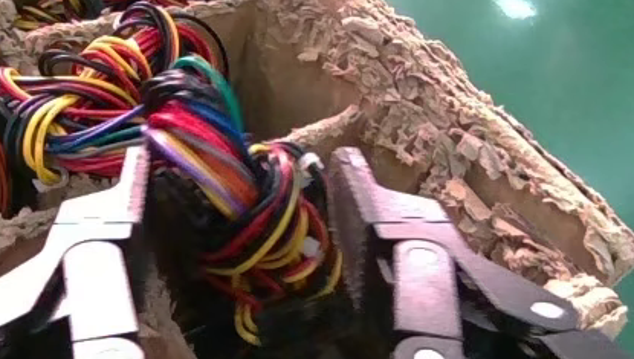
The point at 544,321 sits 9.5 cm from the camera.
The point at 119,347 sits 8.2 cm from the camera.
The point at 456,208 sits 19.1 cm from the camera.
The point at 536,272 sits 17.8 cm from the camera.
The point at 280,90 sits 24.5 cm from the camera.
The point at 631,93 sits 181.6 cm from the camera.
